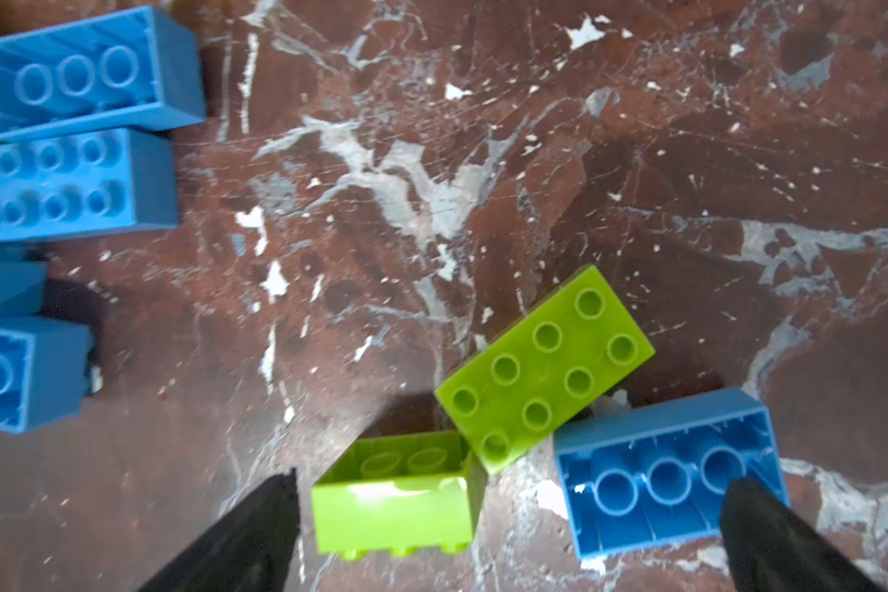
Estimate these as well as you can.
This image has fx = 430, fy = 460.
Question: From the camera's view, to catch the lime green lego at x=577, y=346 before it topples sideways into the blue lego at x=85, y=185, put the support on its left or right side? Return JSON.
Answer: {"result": "left"}

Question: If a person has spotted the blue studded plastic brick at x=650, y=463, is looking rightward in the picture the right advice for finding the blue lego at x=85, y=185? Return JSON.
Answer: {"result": "no"}

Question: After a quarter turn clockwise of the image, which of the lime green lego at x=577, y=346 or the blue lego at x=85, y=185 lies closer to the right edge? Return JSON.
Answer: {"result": "the blue lego"}

